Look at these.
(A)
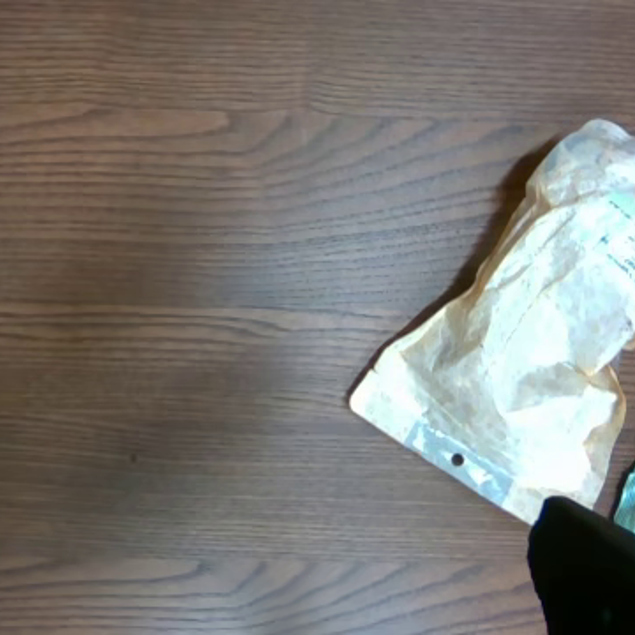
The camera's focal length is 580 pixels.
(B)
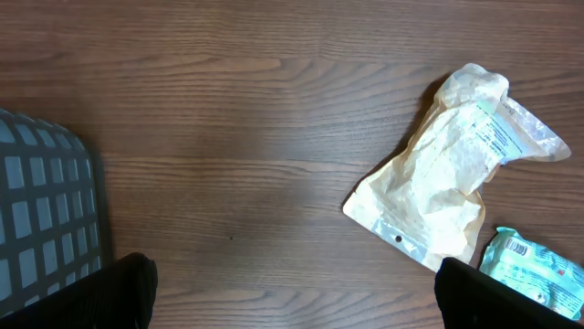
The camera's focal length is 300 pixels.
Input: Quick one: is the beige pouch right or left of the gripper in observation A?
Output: right
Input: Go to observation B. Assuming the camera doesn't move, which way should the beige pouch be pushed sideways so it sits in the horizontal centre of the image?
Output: left
